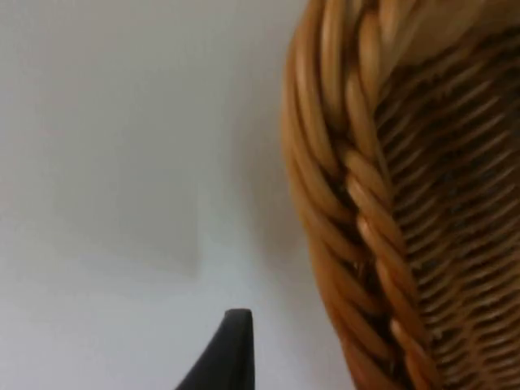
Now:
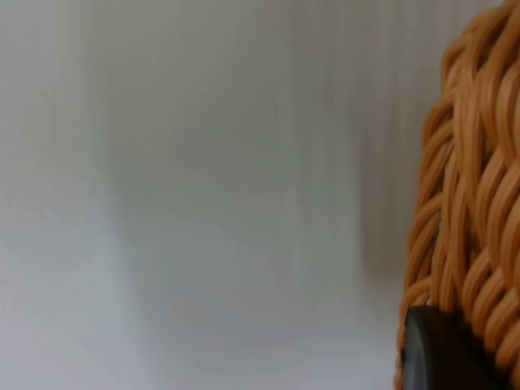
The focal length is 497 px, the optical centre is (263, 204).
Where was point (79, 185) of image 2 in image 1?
out of view
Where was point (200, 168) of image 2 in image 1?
[34, 312]
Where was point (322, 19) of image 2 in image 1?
[209, 178]
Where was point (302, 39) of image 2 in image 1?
[182, 196]
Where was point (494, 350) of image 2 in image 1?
moved
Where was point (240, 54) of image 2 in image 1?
[101, 200]
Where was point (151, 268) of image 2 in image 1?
out of view
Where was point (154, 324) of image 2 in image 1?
out of view
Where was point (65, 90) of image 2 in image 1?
out of view
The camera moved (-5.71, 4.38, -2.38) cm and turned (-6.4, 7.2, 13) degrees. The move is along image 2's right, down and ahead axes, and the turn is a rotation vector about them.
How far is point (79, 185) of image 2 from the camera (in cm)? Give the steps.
In image 1: out of view, so can't triangulate
Depth by eye ≈ 15.0 cm
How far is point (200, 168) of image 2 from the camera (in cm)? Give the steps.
In image 1: (34, 312)
Lens distortion: small
Without the rotation = (34, 312) rotated by (6.4, -7.2, -13) degrees = (-13, 318)
Disparity in x = -13 - 200 = -213 px
Pixels from centre = -13 - 263 = -276 px
Depth = (focal length · move right - pixels from centre · move ahead) / disparity = (497 · (-5.71) - (-276) · (-2.38)) / (-213) = (-2837.87 - 656.88) / (-213) = -3494.75 / (-213) = 16.4 cm
